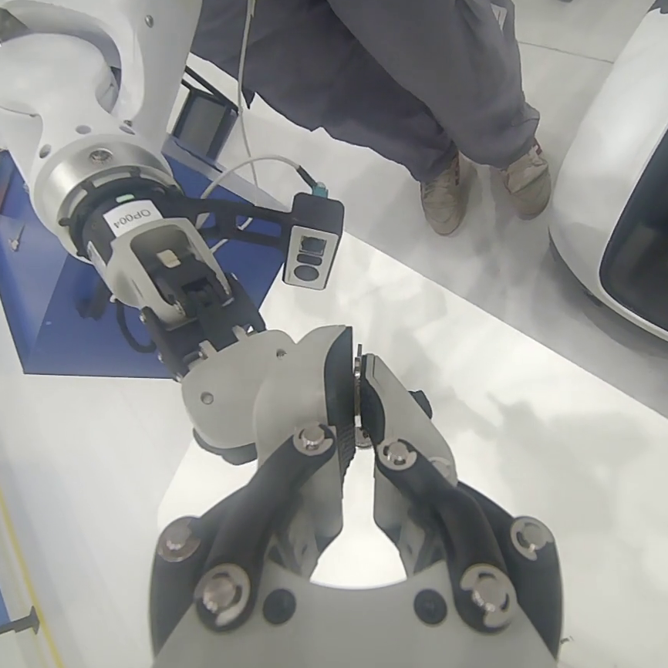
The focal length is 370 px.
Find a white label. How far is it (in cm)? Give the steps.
Location: (126, 217)
Edge pixels: (108, 224), (155, 206)
Size in the image = sqrt((155 - 108)^2 + (224 - 206)^2) = 50 px
Actual size: about 2.5 cm
Distance = focal length * actual size / size in the image = 370 * 2.5 / 50 = 18.5 cm
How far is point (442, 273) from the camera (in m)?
1.087
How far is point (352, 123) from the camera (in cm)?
72.8
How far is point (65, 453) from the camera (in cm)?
226.1
